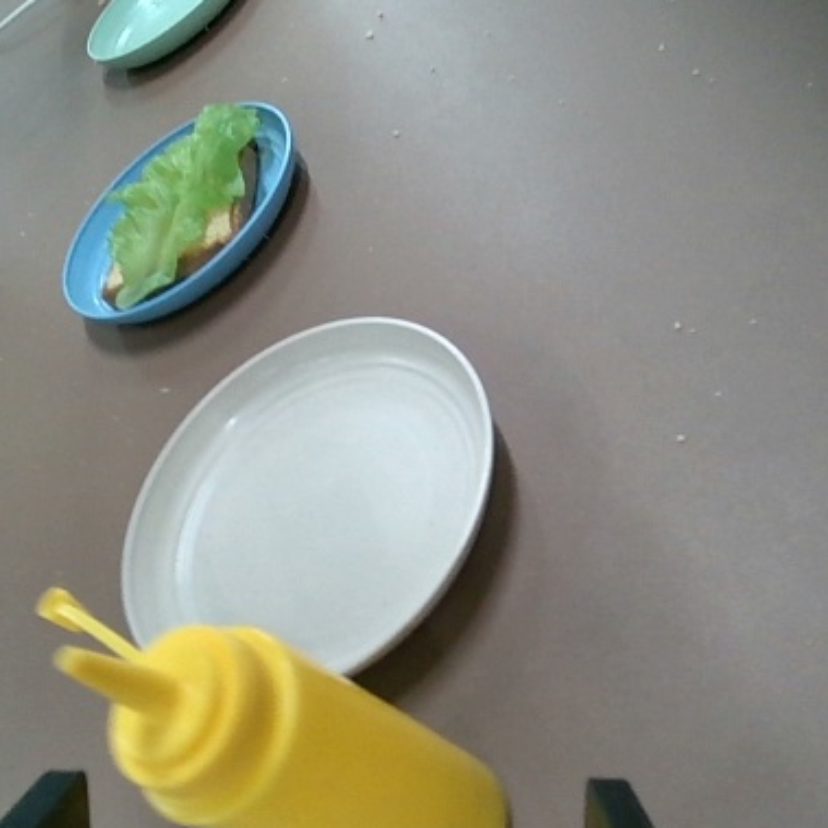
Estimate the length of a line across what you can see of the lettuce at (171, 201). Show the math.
Physical size ≈ 14.3 cm
Edges: (120, 266), (247, 107)
Size in the image = sqrt((247 - 120)^2 + (266 - 107)^2) = 203 px
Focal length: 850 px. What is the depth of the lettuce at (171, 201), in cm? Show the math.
Distance from the camera = focal length * physical size / size in the image = 850 * 14.3 / 203 = 59.9 cm
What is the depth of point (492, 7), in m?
0.57
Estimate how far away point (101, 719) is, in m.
0.41
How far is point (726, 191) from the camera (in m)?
0.39
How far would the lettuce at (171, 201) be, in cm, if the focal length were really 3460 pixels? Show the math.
Distance from the camera = focal length * physical size / size in the image = 3460 * 14.3 / 203 = 243.7 cm
